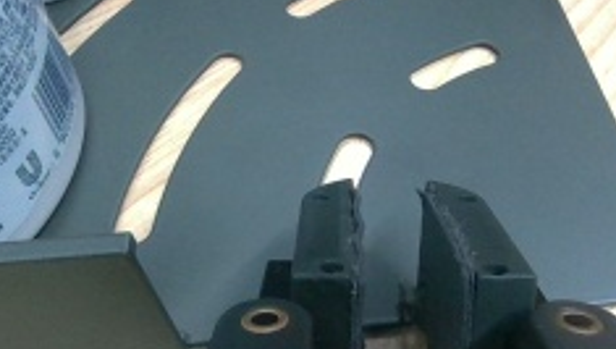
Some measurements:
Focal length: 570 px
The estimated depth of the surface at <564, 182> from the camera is 0.124 m.
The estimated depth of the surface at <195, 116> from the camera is 0.136 m.
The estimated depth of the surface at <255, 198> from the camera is 0.123 m.
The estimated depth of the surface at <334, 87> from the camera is 0.141 m.
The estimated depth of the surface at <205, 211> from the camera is 0.121 m.
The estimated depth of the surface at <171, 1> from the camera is 0.161 m.
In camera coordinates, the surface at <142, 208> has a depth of 0.121 m.
